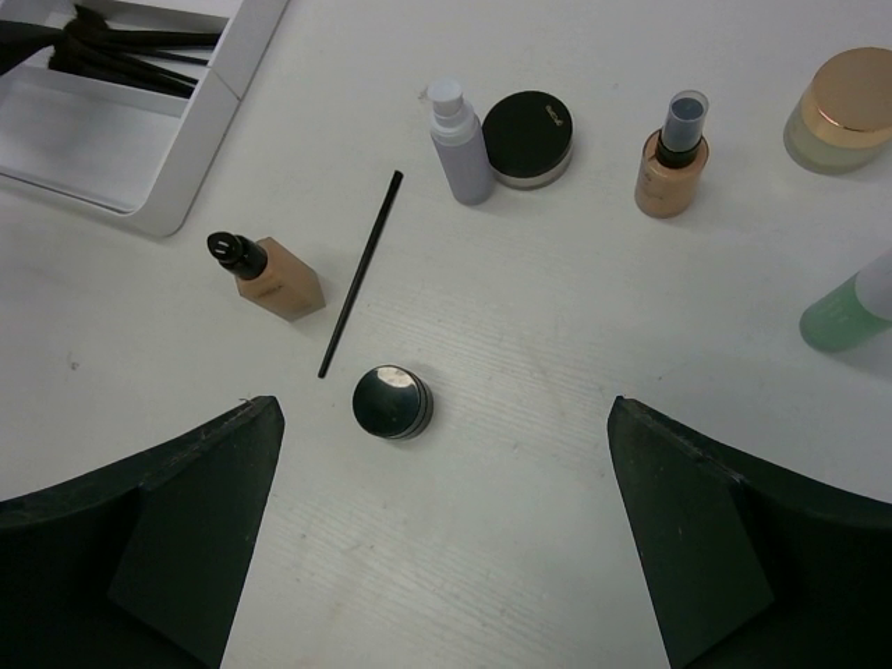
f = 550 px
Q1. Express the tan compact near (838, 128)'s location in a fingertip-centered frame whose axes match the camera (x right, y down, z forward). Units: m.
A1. (0.224, -0.135, 0.157)

